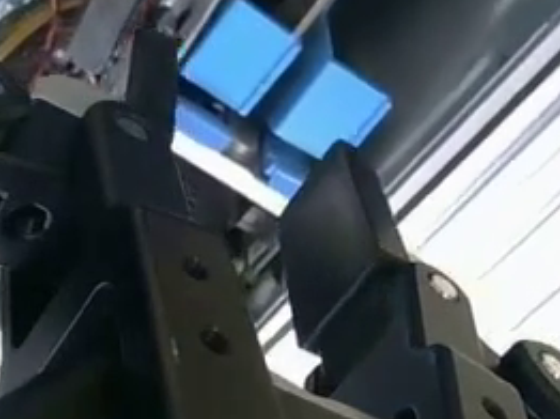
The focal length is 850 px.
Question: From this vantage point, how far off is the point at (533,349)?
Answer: I'd estimate 121 millimetres.

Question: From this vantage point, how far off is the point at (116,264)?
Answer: I'd estimate 92 millimetres.

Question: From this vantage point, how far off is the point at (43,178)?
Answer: I'd estimate 104 millimetres.

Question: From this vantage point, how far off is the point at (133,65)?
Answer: I'd estimate 136 millimetres.

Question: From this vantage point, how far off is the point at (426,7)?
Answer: I'd estimate 278 millimetres.

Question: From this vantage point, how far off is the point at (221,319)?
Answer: I'd estimate 86 millimetres.

